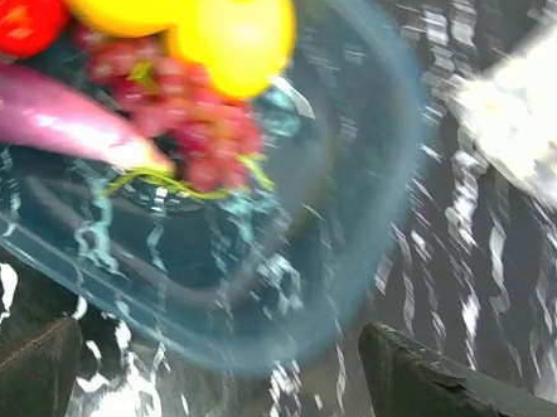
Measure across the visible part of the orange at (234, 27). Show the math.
Real size ~ 7.1 cm
Edges: (185, 3), (289, 55)
Apparent size = sqrt((289 - 185)**2 + (55 - 3)**2) = 116 px
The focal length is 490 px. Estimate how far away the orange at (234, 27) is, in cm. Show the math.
Depth = focal length * real size / apparent size = 490 * 7.1 / 116 = 30.0 cm
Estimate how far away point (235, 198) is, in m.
0.349
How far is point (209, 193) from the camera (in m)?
0.337
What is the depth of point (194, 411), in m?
0.323
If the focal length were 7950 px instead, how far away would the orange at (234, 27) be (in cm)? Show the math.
Depth = focal length * real size / apparent size = 7950 * 7.1 / 116 = 486.6 cm
